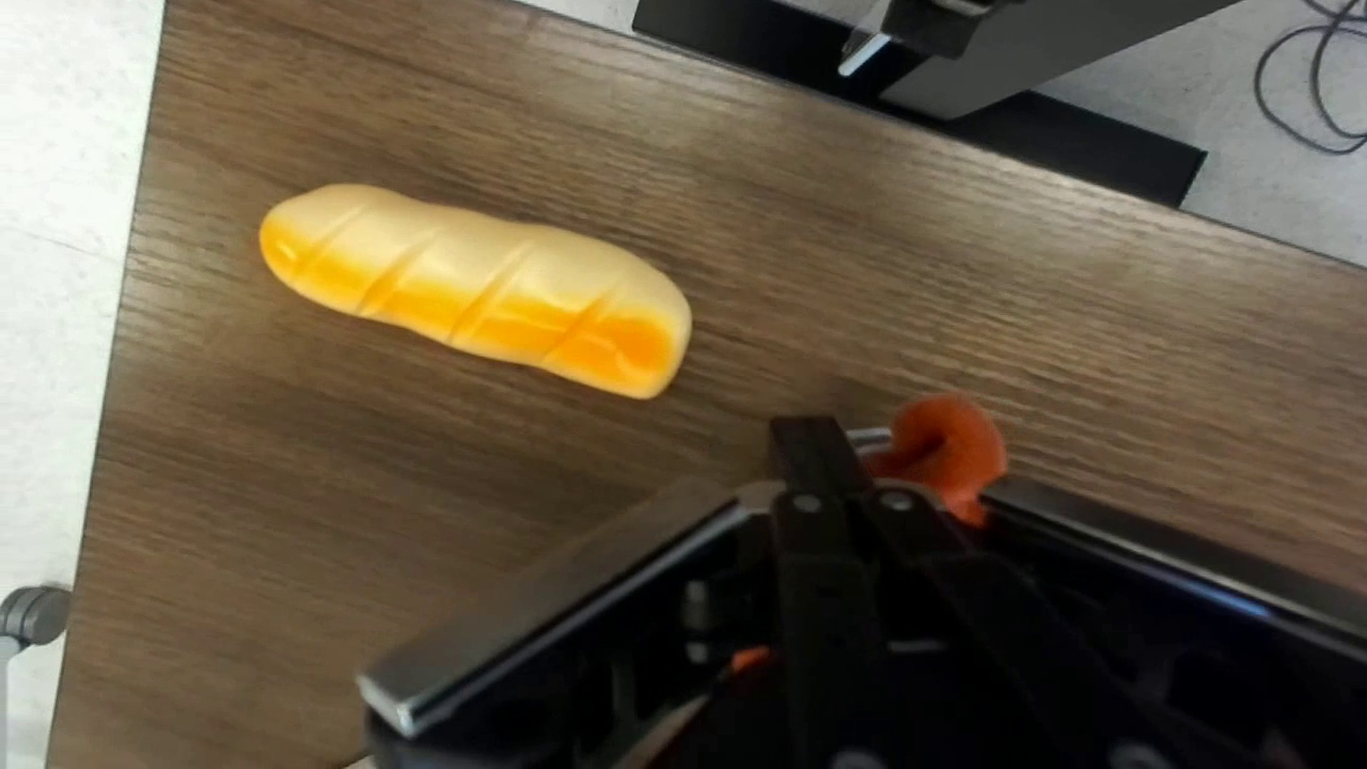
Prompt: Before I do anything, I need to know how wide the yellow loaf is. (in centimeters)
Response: I'd put it at 3.2 cm.

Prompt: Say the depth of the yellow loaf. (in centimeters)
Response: 17.6 cm or so.

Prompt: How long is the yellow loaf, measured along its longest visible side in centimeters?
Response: Roughly 10.1 cm at its longest.

